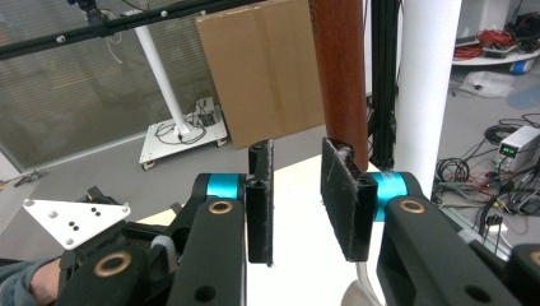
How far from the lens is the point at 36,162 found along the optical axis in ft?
7.986

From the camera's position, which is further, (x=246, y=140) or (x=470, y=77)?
(x=470, y=77)

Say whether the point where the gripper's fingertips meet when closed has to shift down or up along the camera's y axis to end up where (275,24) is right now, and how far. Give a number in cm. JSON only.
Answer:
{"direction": "up", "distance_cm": 77.4}

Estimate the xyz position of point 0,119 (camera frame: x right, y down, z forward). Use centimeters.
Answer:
(-216.6, -26.5, 221.3)

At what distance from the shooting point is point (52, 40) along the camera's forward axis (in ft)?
2.916

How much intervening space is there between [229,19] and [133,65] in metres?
1.140

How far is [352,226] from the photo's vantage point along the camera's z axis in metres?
0.081

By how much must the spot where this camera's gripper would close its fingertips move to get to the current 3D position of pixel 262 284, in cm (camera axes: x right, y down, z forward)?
(-2.0, 19.6, 31.0)

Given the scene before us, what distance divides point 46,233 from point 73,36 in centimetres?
137.1

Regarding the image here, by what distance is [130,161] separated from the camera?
2.206 metres

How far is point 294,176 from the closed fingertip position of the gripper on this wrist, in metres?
0.528

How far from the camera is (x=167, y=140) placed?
218.8 cm

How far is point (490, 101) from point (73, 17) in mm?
3042

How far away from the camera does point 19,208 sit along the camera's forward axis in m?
1.969

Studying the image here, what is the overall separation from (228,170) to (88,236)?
5.127 ft

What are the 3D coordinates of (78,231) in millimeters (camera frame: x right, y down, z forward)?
(-185, 76, 265)

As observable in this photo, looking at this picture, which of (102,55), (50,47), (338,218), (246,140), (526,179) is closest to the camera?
(338,218)

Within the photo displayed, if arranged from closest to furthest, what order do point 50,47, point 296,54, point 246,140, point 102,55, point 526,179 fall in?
point 50,47, point 526,179, point 296,54, point 246,140, point 102,55

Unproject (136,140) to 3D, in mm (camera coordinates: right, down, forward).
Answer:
(-1207, -103, 2498)

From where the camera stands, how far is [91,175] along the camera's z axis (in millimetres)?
2161

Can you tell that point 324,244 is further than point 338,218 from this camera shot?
Yes

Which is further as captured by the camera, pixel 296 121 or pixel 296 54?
pixel 296 121

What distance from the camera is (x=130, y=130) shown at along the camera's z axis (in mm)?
2519

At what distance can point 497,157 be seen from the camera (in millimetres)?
1351

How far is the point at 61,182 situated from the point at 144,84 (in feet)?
3.328

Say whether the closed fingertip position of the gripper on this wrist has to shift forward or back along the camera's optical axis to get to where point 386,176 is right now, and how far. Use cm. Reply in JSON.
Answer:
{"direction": "back", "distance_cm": 2.7}

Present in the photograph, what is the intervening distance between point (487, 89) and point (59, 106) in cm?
336.0
